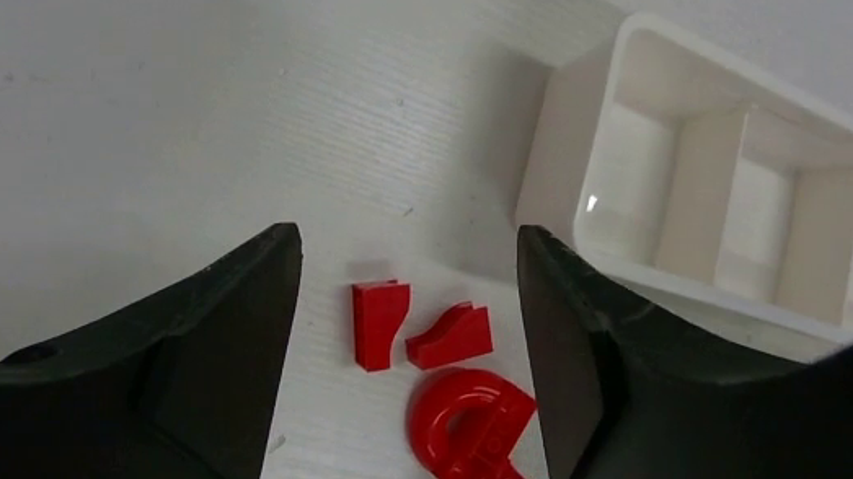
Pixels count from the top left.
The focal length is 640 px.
tool tip to the white tray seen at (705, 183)	189 mm
